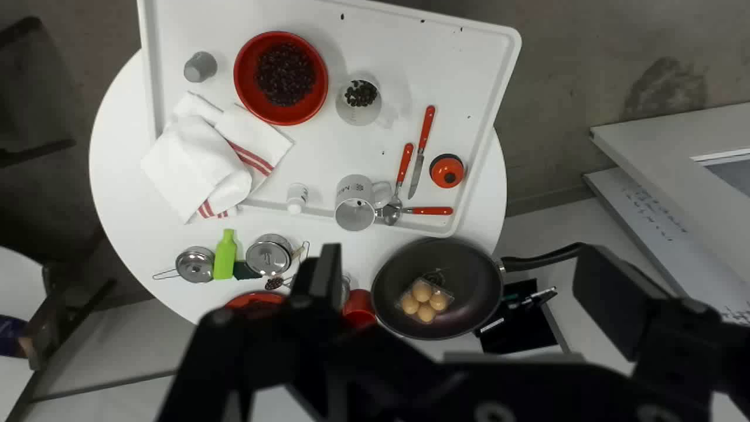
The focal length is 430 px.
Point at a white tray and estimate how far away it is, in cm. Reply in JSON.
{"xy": [457, 77], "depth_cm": 79.8}
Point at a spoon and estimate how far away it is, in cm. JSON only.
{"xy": [404, 162], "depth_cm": 87.9}
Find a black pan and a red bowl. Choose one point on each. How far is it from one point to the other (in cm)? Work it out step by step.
Black pan: pixel (477, 272), depth ~ 103.5 cm
Red bowl: pixel (246, 82), depth ~ 76.2 cm
Offset in the image plane ~ 60.5 cm
Depth offset = 103.5 - 76.2 = 27.3 cm
Distance = sqrt(offset in the image plane**2 + depth offset**2) = sqrt(60.5**2 + 27.3**2) = 66.4 cm
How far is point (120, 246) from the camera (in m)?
0.996
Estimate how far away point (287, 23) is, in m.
0.746
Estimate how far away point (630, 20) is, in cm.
146.8
